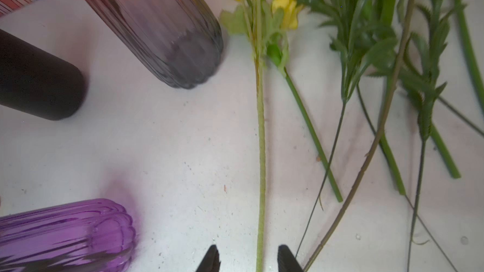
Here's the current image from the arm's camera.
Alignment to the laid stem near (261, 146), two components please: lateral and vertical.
right 13 millimeters, then up 2 millimeters

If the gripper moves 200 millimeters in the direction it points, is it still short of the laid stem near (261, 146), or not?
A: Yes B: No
B

